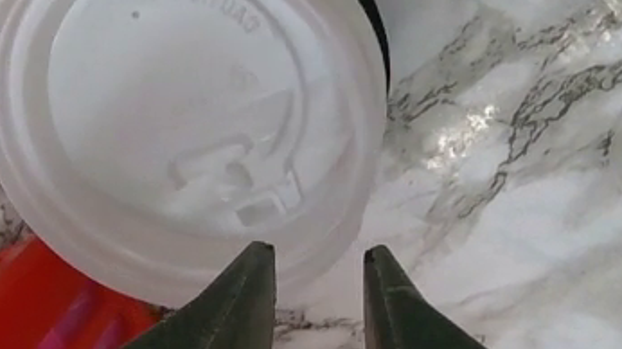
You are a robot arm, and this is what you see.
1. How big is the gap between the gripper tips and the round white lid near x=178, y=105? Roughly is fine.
5 cm
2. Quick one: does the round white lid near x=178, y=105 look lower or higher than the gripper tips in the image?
higher
